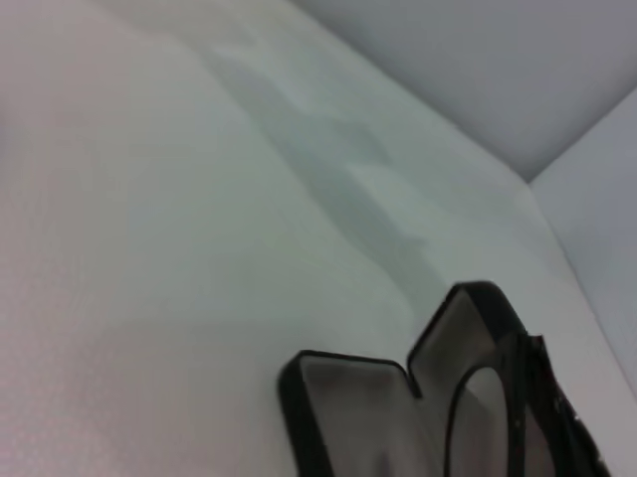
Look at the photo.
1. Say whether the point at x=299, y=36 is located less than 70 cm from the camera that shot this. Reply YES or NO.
YES
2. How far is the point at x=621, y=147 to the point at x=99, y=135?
around 491 mm
